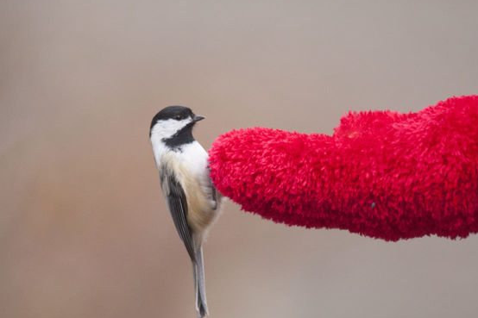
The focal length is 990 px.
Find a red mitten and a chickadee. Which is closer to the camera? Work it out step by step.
Red mitten: pixel (414, 171), depth ≈ 56.1 cm
Chickadee: pixel (186, 186), depth ≈ 65.7 cm
Compare the depths: 56.1 < 65.7
Closer: red mitten
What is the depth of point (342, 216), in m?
0.580
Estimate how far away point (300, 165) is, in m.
0.576
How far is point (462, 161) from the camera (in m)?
0.554
